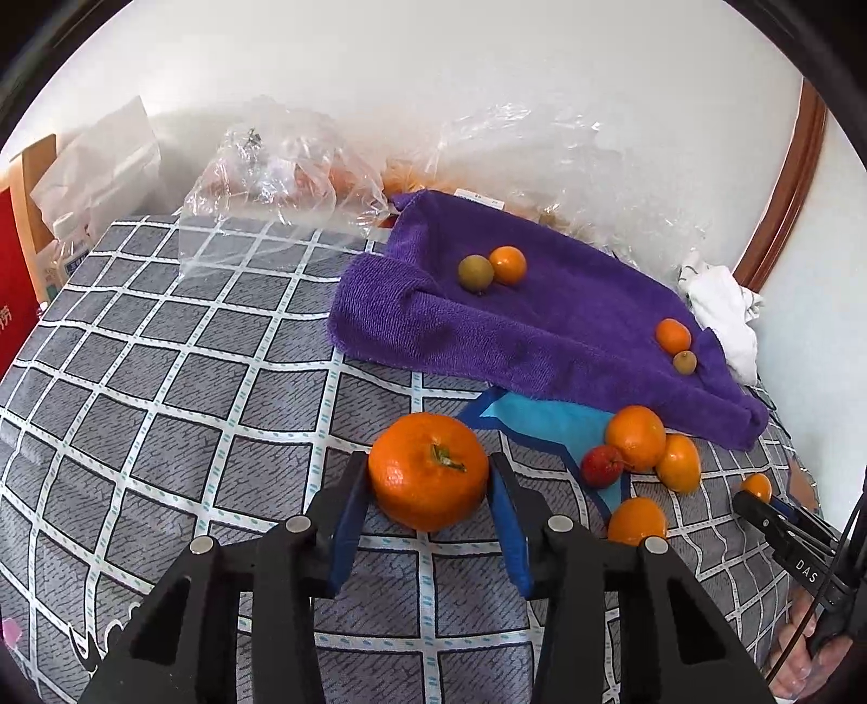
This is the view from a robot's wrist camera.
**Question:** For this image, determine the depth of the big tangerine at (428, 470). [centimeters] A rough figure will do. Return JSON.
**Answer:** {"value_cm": 10}

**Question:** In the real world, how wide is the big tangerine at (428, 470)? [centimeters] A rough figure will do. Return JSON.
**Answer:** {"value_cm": 4}

